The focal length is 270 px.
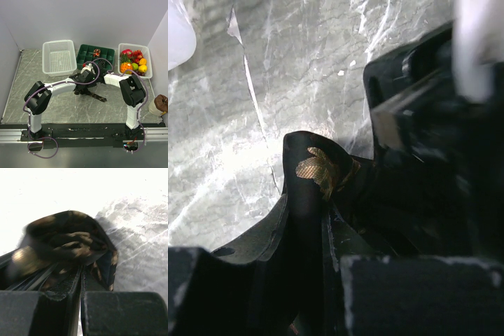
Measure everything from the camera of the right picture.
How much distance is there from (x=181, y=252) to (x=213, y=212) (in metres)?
0.21

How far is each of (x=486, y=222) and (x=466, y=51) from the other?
0.04 metres

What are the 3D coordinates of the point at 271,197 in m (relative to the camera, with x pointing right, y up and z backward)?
(-0.051, -0.024, -0.215)

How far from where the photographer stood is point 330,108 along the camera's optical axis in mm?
203

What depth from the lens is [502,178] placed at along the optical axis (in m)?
0.07

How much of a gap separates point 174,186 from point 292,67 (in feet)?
0.46

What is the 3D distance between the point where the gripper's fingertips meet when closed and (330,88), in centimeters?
9.4

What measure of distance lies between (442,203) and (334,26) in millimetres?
165

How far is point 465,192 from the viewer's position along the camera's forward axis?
0.224ft

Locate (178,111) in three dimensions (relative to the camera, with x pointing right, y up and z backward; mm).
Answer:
(-130, 46, -217)

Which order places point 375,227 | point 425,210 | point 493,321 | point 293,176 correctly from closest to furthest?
point 493,321, point 425,210, point 293,176, point 375,227

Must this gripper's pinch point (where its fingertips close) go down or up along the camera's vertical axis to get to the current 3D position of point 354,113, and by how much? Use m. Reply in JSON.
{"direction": "up", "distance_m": 0.059}

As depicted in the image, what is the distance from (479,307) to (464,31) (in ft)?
0.19

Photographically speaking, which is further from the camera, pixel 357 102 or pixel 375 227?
pixel 357 102

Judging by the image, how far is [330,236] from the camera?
90 millimetres

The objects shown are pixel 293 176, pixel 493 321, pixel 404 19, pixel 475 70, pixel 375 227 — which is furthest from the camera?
pixel 404 19

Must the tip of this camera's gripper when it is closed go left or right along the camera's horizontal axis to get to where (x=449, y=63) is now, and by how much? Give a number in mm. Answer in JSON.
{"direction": "right", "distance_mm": 42}

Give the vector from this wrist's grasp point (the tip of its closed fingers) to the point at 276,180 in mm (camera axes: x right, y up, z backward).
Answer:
(-32, 8, -64)

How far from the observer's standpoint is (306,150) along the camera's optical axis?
0.13 metres

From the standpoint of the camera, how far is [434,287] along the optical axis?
3.2 centimetres

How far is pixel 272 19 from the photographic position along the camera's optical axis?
0.664ft

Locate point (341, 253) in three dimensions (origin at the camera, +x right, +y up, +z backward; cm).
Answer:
(0.2, -2.3, -7.5)

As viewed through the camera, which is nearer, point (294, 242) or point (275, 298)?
point (275, 298)

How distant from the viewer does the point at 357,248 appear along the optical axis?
80 millimetres

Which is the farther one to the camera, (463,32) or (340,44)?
(340,44)

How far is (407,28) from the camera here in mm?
193

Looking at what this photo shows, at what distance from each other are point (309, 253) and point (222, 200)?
0.14 metres
